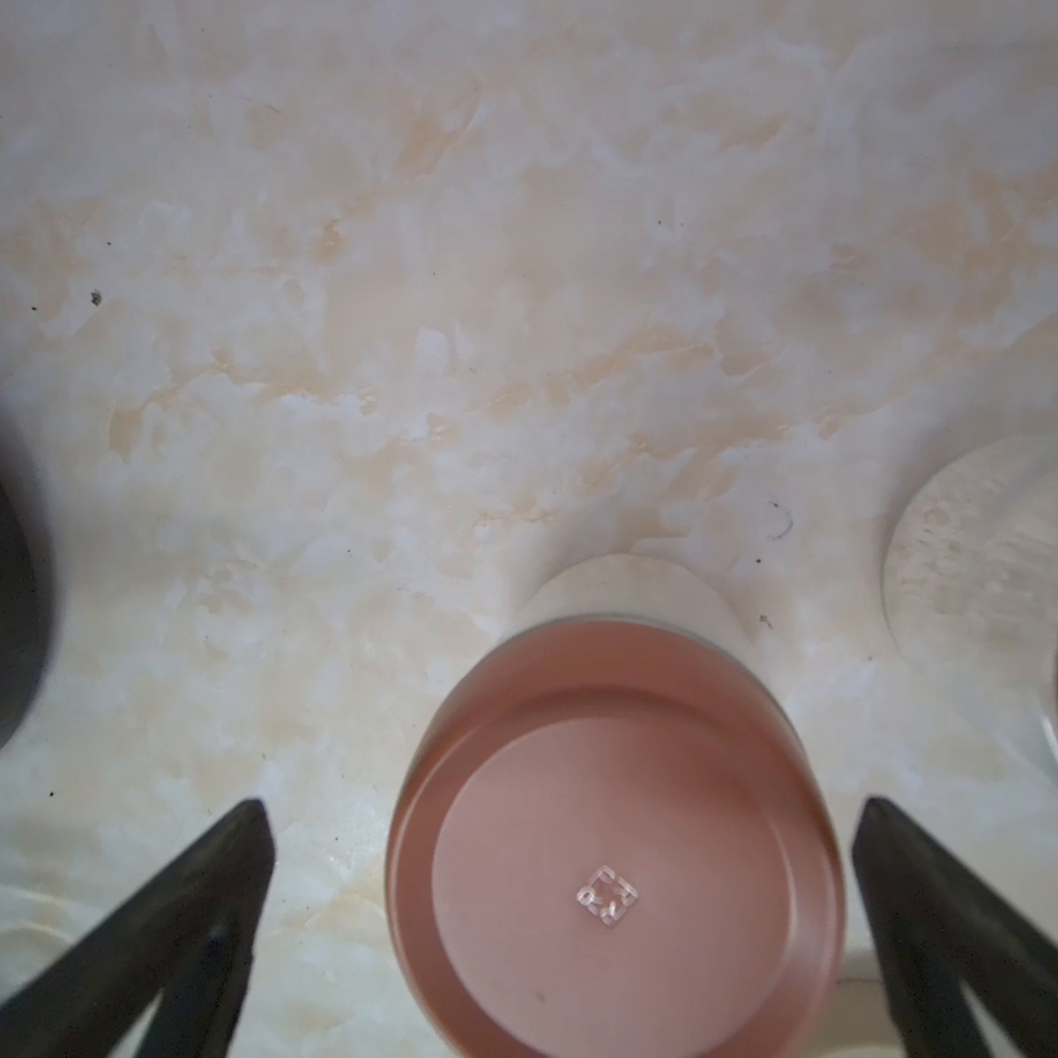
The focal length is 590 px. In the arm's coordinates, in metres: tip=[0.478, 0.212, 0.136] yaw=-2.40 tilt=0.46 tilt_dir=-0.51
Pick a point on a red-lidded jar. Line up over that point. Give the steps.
Red-lidded jar: at (613, 841)
Spot straight below the gripper: (569, 830)
Gap right in the image ≈ 0.007 m
Gap up in the image ≈ -0.001 m
Image right, in the arm's axes = (cos(yaw), sin(yaw)) = (cos(-2.40), sin(-2.40)) = (-0.737, -0.675)
Image up, in the arm's axes = (-sin(yaw), cos(yaw)) = (0.675, -0.737)
Move = gap right * image right + gap up * image up = 0.007 * (-0.737, -0.675) + (-0.001) * (0.675, -0.737) = (-0.006, -0.004) m
Target = tip + move = (0.478, 0.212) + (-0.006, -0.004) = (0.472, 0.208) m
Length of the move = sqrt((-0.006)^2 + (-0.004)^2) = 0.007 m
Already lined up (within 0.02 m)? 0.007 < 0.02, so yes
